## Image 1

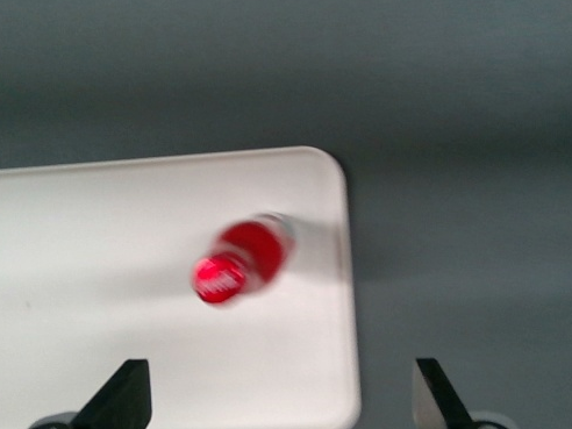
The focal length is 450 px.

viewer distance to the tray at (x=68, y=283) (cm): 43.0
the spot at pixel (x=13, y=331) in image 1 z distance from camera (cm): 43.7
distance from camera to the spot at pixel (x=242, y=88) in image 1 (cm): 40.8
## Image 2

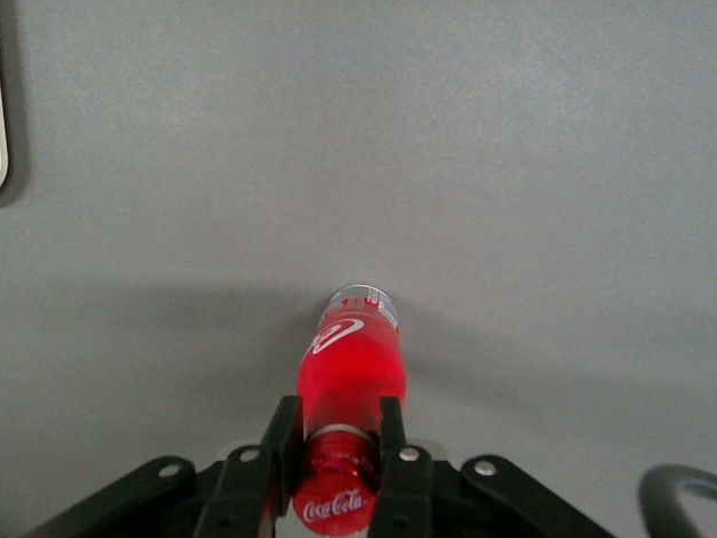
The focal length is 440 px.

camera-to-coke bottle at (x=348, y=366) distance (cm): 18.3
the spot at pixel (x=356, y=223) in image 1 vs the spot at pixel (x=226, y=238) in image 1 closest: spot at pixel (x=226, y=238) in image 1
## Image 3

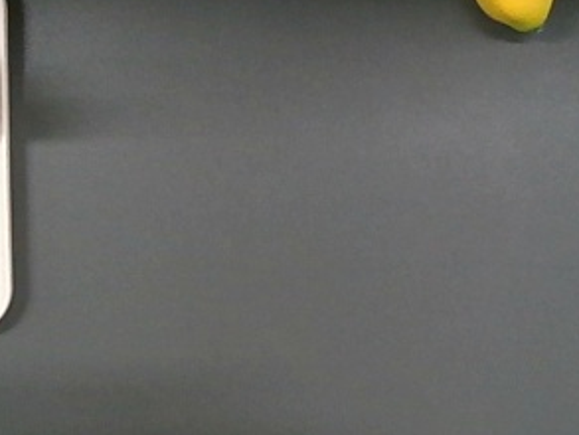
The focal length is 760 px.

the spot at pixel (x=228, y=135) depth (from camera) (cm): 54.2
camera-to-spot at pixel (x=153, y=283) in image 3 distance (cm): 55.1
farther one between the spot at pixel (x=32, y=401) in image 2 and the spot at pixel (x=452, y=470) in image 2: spot at pixel (x=32, y=401) in image 2
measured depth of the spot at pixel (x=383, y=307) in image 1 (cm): 40.9
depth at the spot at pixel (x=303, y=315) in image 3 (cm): 54.4
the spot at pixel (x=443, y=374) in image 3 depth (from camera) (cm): 53.9
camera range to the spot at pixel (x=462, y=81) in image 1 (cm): 39.3
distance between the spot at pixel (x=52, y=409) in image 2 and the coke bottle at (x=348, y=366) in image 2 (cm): 28.6
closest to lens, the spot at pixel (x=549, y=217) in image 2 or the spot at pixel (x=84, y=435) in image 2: spot at pixel (x=549, y=217) in image 2
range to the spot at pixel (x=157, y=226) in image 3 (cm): 54.8
